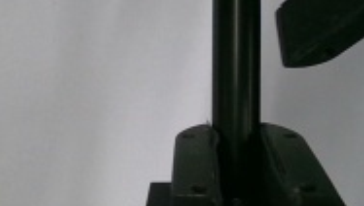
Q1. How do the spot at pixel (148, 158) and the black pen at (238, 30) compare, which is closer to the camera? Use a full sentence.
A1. Between the spot at pixel (148, 158) and the black pen at (238, 30), the one that comes first in depth is the black pen at (238, 30).

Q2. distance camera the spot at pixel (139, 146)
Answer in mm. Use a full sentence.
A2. The distance between the lens and the spot at pixel (139, 146) is 201 millimetres.

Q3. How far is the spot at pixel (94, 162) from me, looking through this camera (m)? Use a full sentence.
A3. The spot at pixel (94, 162) is at a depth of 0.198 metres.

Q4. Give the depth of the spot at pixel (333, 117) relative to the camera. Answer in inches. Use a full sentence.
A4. The spot at pixel (333, 117) has a depth from the camera of 8.2 inches.

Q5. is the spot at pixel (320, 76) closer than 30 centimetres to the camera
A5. yes

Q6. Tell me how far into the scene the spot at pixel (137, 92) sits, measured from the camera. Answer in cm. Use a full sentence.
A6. Looking through the camera, the spot at pixel (137, 92) is about 20.7 centimetres away.

